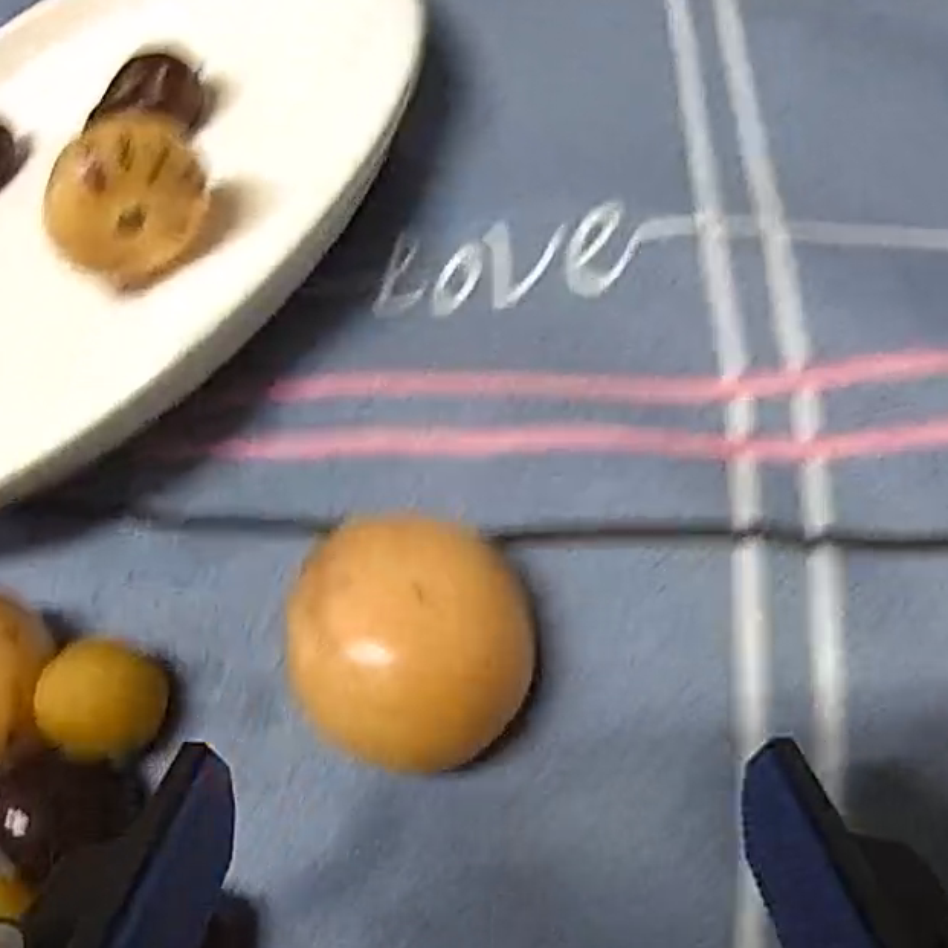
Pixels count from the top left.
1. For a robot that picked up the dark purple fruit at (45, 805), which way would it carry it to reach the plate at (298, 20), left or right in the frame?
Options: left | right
right
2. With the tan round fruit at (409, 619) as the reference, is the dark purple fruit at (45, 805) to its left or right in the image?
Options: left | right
left
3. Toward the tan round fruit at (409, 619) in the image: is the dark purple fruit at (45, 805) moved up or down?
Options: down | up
up
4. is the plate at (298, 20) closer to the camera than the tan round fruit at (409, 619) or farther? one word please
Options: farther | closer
farther
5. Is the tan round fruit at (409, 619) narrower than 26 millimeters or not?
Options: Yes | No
No
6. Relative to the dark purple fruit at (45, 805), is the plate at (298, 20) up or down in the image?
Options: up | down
up
